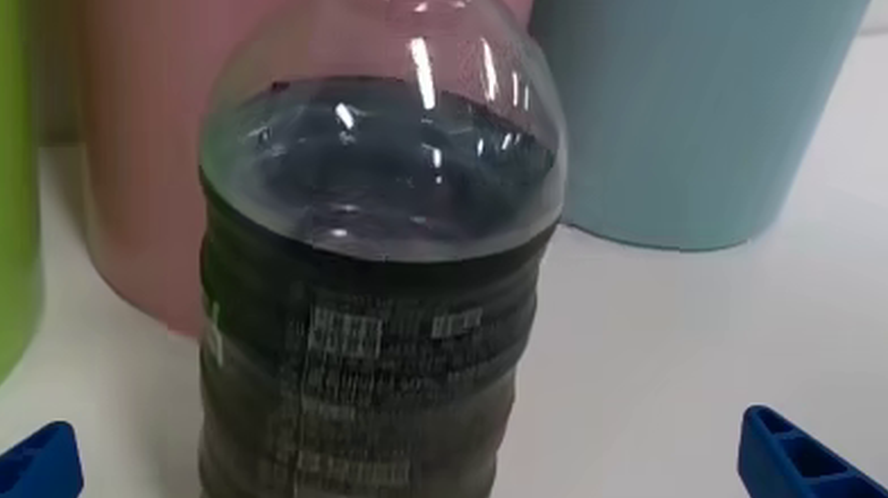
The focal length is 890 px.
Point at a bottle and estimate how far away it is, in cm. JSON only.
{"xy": [386, 193], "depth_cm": 14.4}
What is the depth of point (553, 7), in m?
0.354
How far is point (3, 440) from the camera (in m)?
0.249
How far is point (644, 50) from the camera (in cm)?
34.0
